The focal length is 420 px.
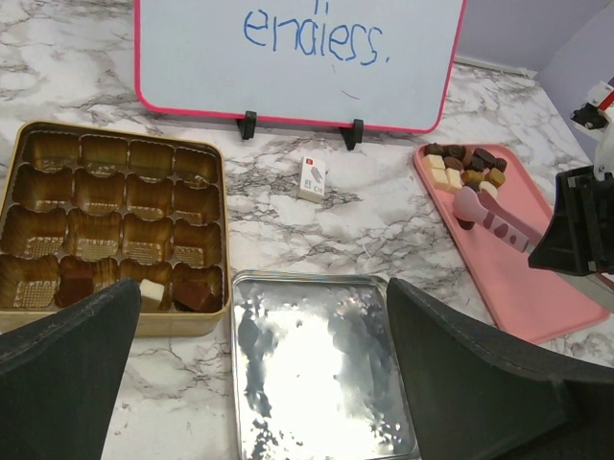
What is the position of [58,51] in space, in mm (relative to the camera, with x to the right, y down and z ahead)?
(-293, -211, 470)

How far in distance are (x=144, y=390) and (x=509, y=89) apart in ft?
2.806

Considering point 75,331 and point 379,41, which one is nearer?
point 75,331

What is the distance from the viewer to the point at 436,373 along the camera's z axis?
105 mm

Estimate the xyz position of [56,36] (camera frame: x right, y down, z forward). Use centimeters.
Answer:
(-30.2, -23.2, 48.0)

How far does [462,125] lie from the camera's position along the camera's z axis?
72.1cm

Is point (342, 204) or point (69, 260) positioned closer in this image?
point (69, 260)

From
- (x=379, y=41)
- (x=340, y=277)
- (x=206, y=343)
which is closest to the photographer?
(x=206, y=343)

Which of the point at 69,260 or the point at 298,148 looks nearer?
the point at 69,260

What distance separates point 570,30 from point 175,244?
92.2 centimetres

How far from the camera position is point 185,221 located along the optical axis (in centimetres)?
37.2

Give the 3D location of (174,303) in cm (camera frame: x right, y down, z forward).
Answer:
(-11.6, 6.4, 35.6)

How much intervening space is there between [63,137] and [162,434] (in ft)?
0.901

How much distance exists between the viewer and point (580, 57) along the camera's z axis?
2.899ft

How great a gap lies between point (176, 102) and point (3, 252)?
0.799 ft

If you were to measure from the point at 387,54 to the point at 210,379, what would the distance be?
1.473 ft

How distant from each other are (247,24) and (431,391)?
0.460 meters

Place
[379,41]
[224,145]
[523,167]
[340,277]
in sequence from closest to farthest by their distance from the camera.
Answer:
[340,277]
[224,145]
[379,41]
[523,167]

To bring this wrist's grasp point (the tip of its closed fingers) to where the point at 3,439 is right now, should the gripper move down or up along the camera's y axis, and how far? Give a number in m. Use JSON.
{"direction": "down", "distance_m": 0.018}

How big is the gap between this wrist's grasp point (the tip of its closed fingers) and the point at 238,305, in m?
0.262

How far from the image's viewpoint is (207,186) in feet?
1.310

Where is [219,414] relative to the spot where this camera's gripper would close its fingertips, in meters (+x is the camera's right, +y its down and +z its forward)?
(-0.058, 0.136, 0.197)

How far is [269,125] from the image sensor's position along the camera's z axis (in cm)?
54.2

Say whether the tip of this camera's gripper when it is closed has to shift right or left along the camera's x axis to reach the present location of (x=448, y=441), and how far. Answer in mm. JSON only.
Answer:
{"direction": "right", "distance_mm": 49}

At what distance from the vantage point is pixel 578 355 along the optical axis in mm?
549

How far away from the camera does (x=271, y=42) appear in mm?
482

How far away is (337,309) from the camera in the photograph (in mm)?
441
